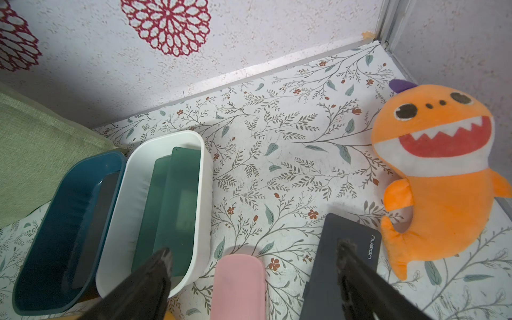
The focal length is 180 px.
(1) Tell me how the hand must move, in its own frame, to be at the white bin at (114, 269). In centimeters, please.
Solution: Left: 21.5 centimeters / down: 17.9 centimeters / forward: 10.9 centimeters
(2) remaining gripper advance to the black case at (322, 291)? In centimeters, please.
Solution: 6.7 centimeters
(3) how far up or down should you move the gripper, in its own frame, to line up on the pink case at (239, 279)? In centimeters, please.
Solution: Down: 18.0 centimeters
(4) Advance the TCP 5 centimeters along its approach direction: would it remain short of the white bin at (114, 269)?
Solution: Yes
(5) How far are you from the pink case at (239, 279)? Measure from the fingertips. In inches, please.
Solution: 8.1 inches
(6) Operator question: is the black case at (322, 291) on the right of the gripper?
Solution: Yes
